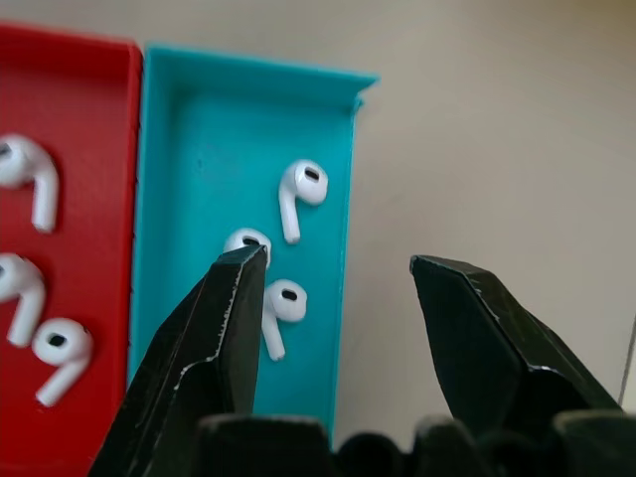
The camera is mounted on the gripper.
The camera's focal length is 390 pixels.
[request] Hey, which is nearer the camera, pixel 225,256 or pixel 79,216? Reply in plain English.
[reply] Pixel 225,256 sits closer.
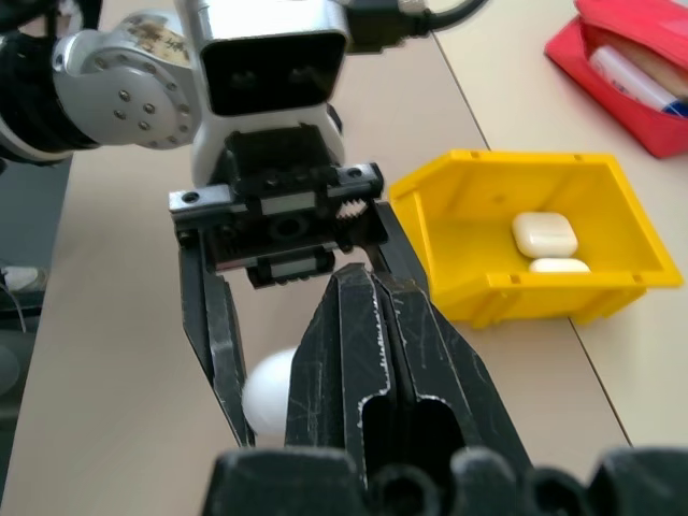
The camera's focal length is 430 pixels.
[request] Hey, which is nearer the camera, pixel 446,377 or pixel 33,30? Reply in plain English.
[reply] Pixel 446,377 sits closer.
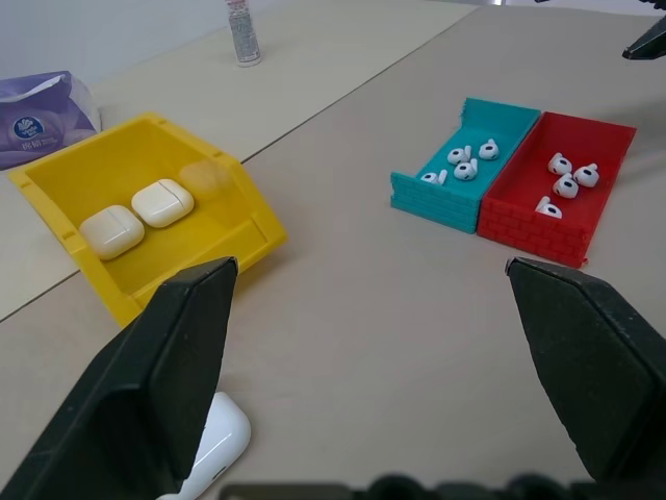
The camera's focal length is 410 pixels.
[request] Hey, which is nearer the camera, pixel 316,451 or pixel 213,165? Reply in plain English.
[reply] Pixel 316,451 sits closer.
